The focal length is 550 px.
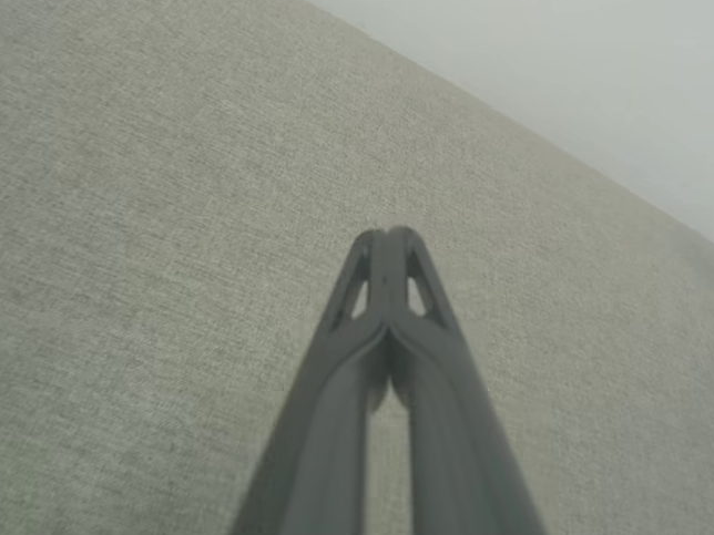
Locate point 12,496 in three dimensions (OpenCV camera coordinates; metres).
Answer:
(-0.091, 0.060, 0.158)

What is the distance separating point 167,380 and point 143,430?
0.69 inches

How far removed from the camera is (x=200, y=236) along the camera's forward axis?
226 mm

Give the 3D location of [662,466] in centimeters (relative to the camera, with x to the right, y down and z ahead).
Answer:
(15.5, 10.2, 27.3)

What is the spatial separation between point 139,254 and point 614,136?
604 millimetres

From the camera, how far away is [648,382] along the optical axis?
305 mm

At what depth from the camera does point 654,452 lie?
0.908ft

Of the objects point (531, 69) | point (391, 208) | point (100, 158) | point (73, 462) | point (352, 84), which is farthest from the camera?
point (531, 69)

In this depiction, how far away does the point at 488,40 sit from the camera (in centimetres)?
57.7

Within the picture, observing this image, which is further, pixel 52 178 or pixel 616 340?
pixel 616 340

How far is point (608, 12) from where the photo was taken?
1.746ft

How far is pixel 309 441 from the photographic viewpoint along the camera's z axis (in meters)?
0.067

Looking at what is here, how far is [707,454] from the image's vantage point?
29.4 centimetres

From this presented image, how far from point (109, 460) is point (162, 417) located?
1.9cm

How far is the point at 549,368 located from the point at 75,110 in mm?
249

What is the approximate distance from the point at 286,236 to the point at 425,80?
0.753ft

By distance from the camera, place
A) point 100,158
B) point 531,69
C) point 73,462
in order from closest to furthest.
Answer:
1. point 73,462
2. point 100,158
3. point 531,69

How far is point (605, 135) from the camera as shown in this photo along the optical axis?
25.10 inches

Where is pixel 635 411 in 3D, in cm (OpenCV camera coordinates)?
(14.9, 7.8, 28.6)

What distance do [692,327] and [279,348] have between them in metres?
0.306

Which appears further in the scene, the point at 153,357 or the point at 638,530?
the point at 638,530

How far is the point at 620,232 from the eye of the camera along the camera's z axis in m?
0.405

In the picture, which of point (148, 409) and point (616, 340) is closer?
point (148, 409)
